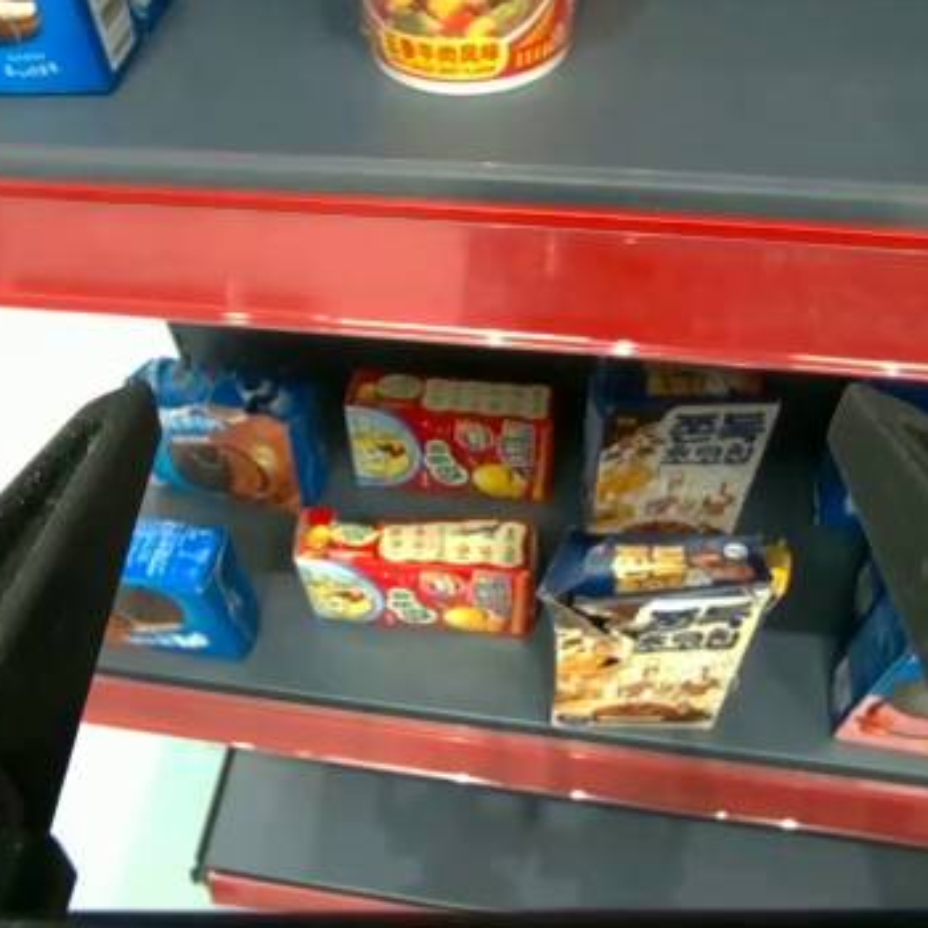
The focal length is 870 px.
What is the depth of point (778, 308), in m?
0.228
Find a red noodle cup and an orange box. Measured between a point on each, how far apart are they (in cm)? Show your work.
Red noodle cup: at (465, 27), depth ~ 24.3 cm
Orange box: at (393, 571), depth ~ 52.9 cm
Offset in the image plane ~ 19.2 cm
Depth offset = 52.9 - 24.3 = 28.6 cm
Total distance = sqrt(offset in the image plane**2 + depth offset**2) = sqrt(19.2**2 + 28.6**2) = 34.4 cm
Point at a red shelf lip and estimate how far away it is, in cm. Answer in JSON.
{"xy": [725, 791], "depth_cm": 53.5}
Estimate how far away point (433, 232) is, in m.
0.234
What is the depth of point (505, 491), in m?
0.633
